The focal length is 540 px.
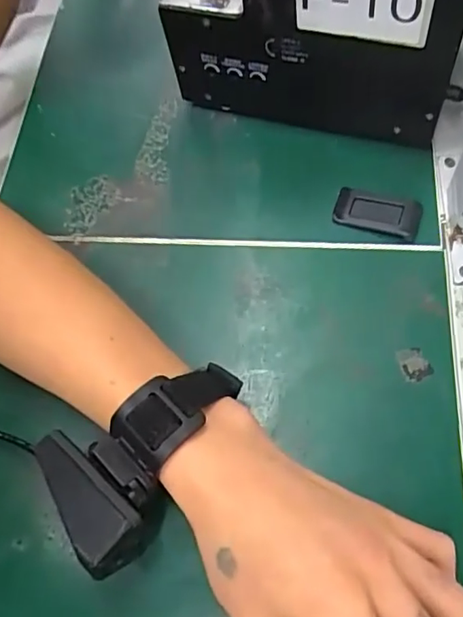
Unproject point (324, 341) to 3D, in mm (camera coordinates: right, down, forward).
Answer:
(57, 20, 322)

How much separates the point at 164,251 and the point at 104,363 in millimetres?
107

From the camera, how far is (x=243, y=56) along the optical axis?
13.53 inches

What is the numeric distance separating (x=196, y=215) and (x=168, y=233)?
2.2 cm

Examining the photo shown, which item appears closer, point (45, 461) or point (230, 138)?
point (45, 461)

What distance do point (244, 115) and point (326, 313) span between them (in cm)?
16.4

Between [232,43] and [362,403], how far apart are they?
9.23 inches

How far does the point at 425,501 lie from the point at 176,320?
0.595 ft

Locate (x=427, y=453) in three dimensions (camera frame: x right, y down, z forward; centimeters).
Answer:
(10.8, 8.0, 28.7)

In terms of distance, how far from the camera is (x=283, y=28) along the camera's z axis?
0.316 m

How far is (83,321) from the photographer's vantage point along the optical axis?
11.33 inches

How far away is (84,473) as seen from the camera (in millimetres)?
265

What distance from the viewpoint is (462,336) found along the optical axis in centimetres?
31.2

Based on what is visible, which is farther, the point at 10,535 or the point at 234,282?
the point at 234,282

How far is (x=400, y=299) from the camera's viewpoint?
1.063 ft

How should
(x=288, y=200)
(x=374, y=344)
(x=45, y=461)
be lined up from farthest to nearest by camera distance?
1. (x=288, y=200)
2. (x=374, y=344)
3. (x=45, y=461)

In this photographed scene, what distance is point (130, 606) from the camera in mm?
280

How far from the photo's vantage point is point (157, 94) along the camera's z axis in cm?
40.1

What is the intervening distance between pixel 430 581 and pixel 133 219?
27.3 cm

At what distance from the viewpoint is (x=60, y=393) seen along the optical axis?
11.85 inches

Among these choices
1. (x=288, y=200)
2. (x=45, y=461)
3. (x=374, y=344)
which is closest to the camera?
(x=45, y=461)

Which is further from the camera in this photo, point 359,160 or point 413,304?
point 359,160

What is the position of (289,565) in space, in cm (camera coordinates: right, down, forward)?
(2.4, 10.4, 21.7)
